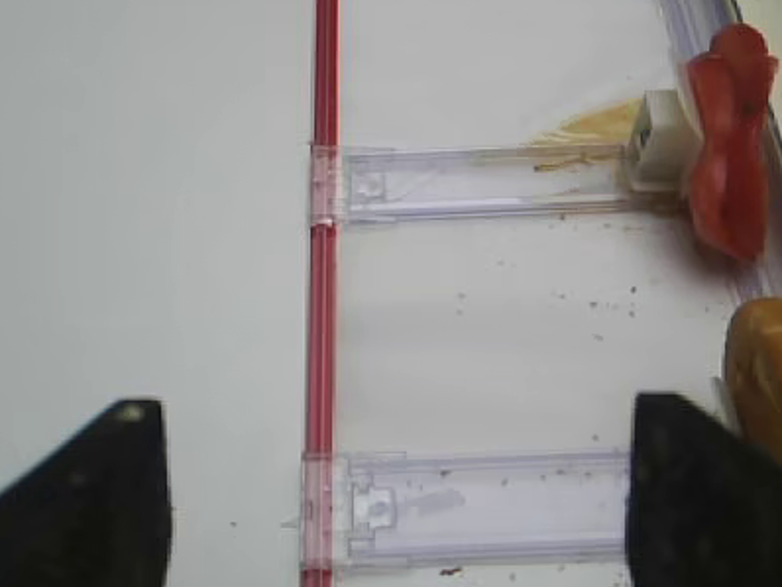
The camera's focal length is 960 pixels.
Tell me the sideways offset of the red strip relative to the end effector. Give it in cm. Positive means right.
-3
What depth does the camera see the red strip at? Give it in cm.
39
